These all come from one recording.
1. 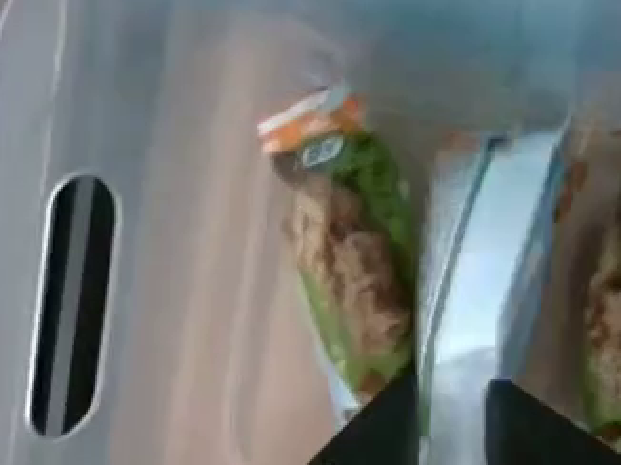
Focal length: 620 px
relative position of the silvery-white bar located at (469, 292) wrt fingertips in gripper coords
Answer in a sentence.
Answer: My fingers reach the silvery-white bar located at (469, 292) once I move 0.003 meters to the right, 0.018 meters up and 0.008 meters forward.
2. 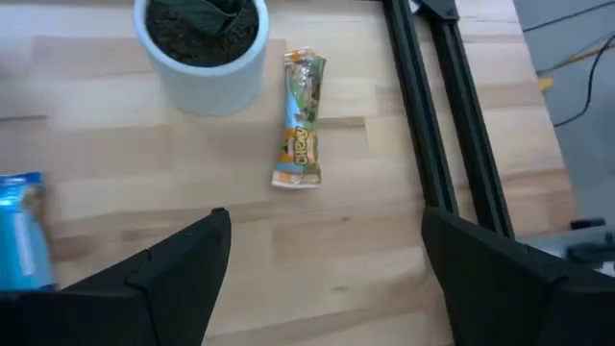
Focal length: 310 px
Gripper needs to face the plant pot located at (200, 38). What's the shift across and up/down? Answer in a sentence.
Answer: The gripper is lined up with the plant pot located at (200, 38) once it moves 0.087 meters to the left and 0.066 meters up.
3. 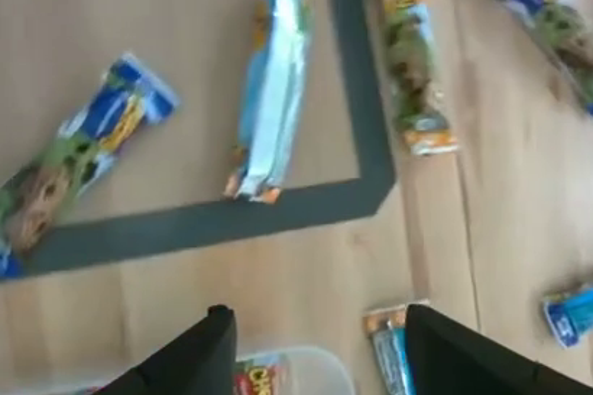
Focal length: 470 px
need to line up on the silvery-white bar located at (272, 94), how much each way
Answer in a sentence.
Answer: Aligning the claw with the silvery-white bar located at (272, 94) in the gripper's frame takes 0.019 meters to the left and 0.045 meters up.
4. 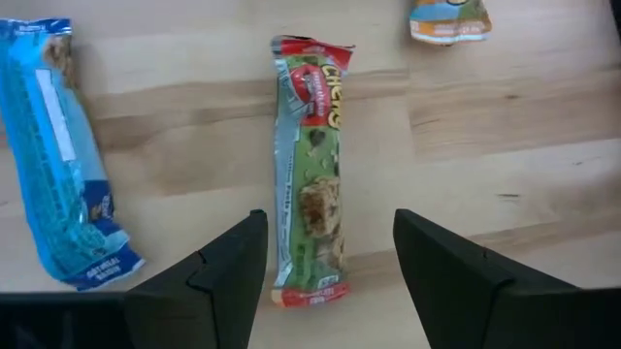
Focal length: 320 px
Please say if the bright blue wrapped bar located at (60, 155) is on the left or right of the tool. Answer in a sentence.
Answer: Horizontally, the bright blue wrapped bar located at (60, 155) is offset from the gripper to the left.
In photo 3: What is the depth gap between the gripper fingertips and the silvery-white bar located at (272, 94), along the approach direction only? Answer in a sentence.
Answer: The forward offset of the silvery-white bar located at (272, 94) from the gripper's fingertips along the approach axis is 0.184 meters.
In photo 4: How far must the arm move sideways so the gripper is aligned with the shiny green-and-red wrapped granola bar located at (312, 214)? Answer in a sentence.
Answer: To be in line with the shiny green-and-red wrapped granola bar located at (312, 214), the fingertips should slide 0.009 meters to the left.
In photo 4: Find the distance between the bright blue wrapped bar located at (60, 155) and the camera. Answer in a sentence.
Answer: The distance from the camera to the bright blue wrapped bar located at (60, 155) is 0.138 meters.
